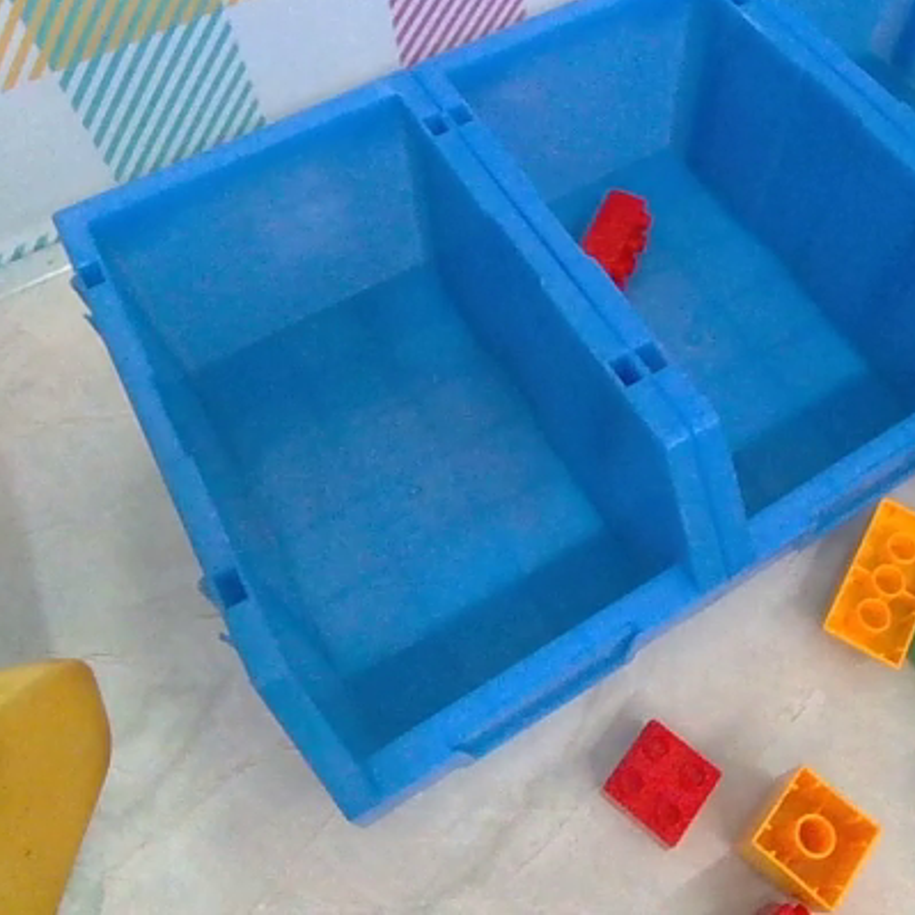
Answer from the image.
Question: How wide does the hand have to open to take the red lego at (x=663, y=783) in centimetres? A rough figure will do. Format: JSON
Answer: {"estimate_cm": 3}

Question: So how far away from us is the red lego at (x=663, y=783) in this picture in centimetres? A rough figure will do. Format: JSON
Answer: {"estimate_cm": 32}

